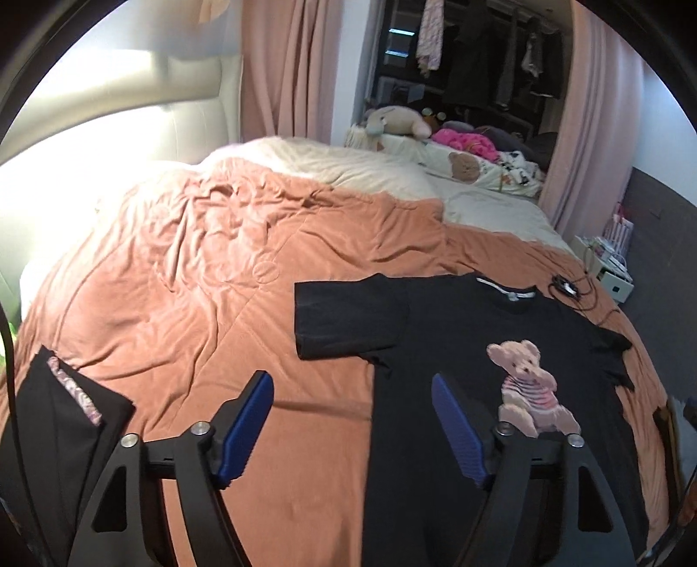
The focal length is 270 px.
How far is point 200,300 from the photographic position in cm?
44.8

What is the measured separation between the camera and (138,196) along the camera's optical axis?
456mm

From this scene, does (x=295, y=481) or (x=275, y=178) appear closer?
(x=295, y=481)

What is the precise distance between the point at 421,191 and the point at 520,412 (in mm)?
762

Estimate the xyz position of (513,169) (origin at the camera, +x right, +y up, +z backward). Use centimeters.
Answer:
(97.5, 80.9, -127.6)

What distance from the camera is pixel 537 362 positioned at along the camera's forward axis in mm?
428

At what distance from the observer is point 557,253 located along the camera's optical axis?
80.2 centimetres

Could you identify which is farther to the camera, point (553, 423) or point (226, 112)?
point (226, 112)

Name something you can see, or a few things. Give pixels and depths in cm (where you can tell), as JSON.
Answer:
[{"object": "folded dark garment", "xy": [60, 418]}, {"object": "orange bedcover", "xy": [196, 284], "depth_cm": 47.2}]

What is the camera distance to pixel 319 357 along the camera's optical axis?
0.395 m

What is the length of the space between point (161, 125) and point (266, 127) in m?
0.688

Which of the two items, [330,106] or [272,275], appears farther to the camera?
[330,106]

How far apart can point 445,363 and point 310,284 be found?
0.281 meters

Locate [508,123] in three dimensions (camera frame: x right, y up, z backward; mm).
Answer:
(1370, 1582, -1691)

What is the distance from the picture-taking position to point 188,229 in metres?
0.508

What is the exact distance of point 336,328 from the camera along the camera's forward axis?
0.428m

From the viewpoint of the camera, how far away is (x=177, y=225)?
1.612 feet

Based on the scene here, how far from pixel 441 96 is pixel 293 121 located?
3.939ft
